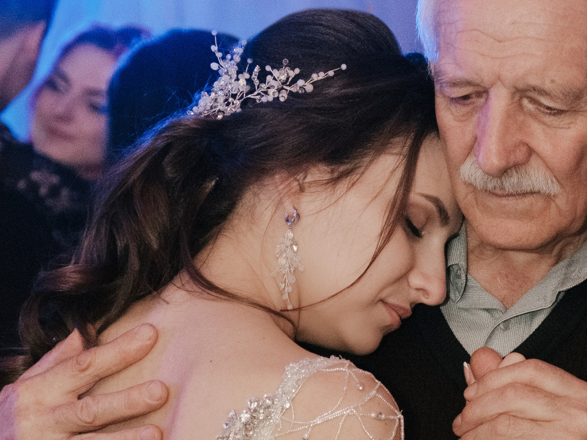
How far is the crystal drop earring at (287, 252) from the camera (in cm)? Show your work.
Edges: (285, 211), (291, 307)
Actual size ≈ 6.4 cm
Size in the image = √((291 - 285)² + (307 - 211)²) = 96 px
Focal length ≈ 3030 px
Depth = focal length · actual size / size in the image = 3030 · 6.4 / 96 = 202.0 cm
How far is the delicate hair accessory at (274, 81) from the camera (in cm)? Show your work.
Edges: (213, 57), (346, 67)
Actual size ≈ 9.1 cm
Size in the image = √((346 - 213)² + (67 - 57)²) = 133 px
Depth = focal length · actual size / size in the image = 3030 · 9.1 / 133 = 207.3 cm
